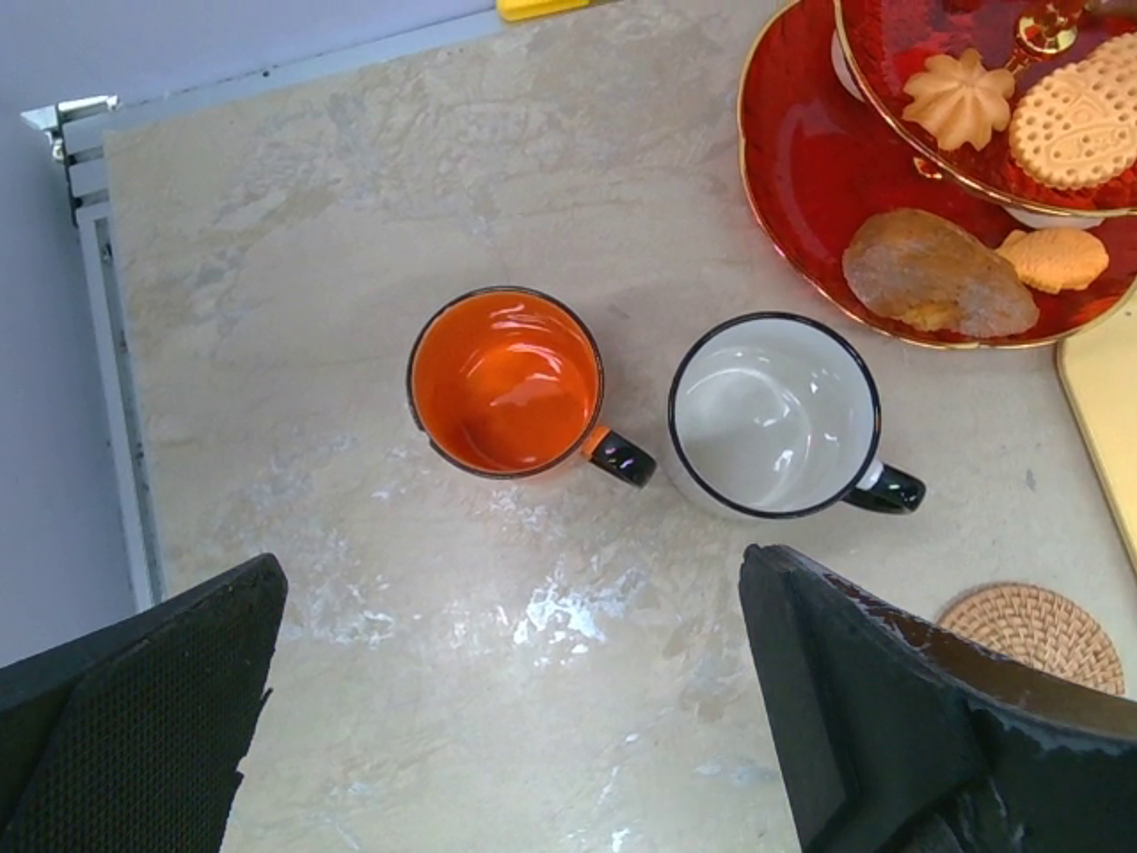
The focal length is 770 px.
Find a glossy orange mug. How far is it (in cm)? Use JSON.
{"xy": [507, 372], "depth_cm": 42.6}
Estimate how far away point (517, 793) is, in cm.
39.9
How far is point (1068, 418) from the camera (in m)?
0.407
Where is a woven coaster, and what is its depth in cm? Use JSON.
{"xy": [1020, 621], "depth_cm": 39.2}
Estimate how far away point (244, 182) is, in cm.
45.5
